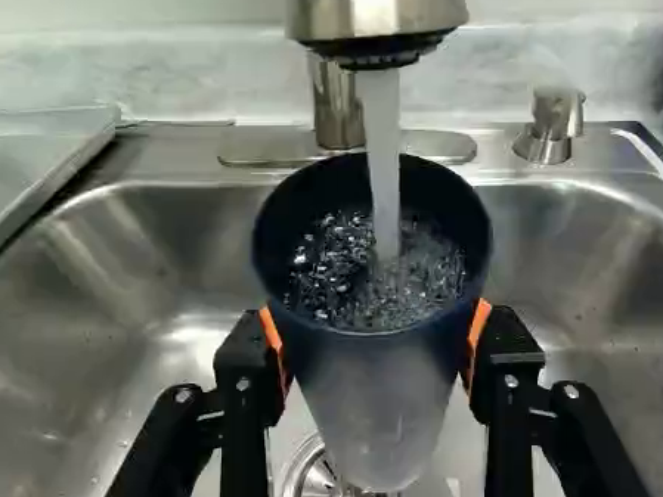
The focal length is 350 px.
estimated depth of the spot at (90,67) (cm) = 41
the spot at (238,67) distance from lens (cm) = 39
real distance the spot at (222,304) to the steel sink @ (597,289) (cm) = 41
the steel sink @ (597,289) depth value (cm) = 31
